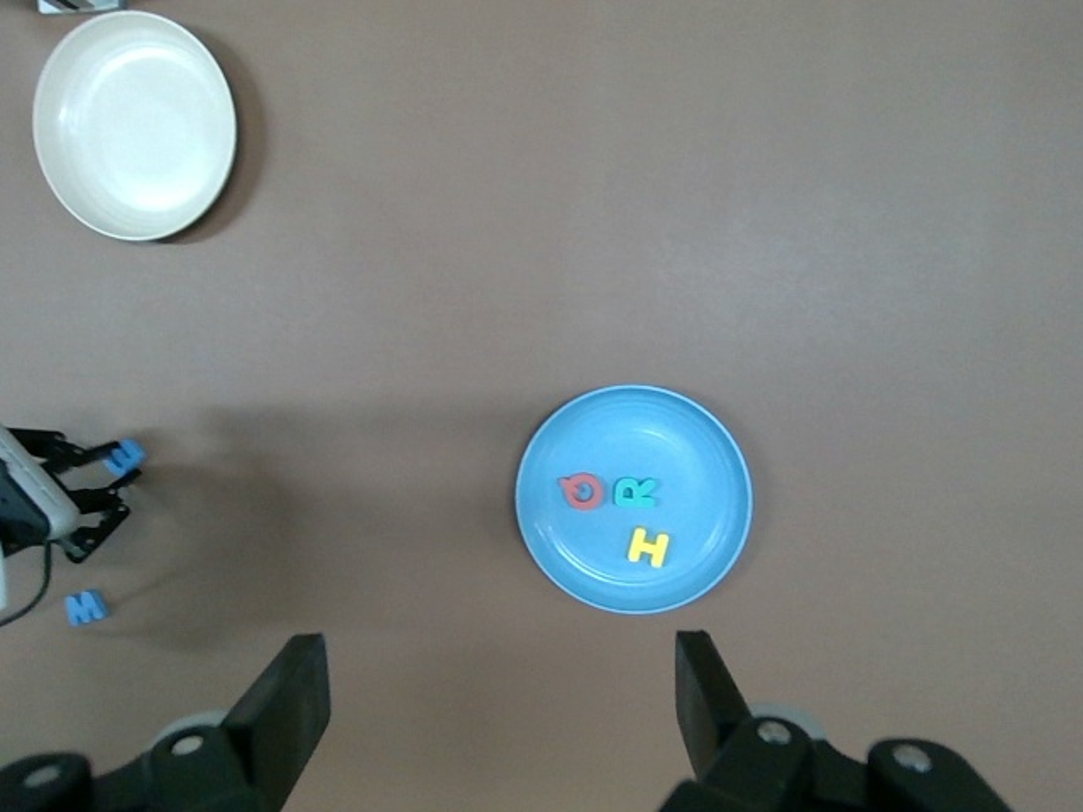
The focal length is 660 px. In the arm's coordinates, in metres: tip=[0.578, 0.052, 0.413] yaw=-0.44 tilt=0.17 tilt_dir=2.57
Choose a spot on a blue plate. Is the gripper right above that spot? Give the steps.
Blue plate: at (633, 489)
Going straight down, the gripper lands at: (607, 433)
Offset right in the picture ≈ 0.022 m
Offset up in the picture ≈ -0.048 m
Picture right, in the arm's axes = (cos(yaw), sin(yaw)) = (cos(-0.44), sin(-0.44)) = (0.905, -0.426)
Picture up, in the arm's axes = (-sin(yaw), cos(yaw)) = (0.426, 0.905)
Move = offset right × picture right + offset up × picture up = 0.022 × (0.905, -0.426) + (-0.048) × (0.426, 0.905) = (-0.001, -0.053) m
Goal = tip + move = (0.578, 0.052) + (-0.001, -0.053) = (0.577, -0.001) m
Length of the move = √((-0.001)² + (-0.053)²) = 0.053 m
Lined up (within 0.02 m)? 0.053 ≥ 0.02, so no
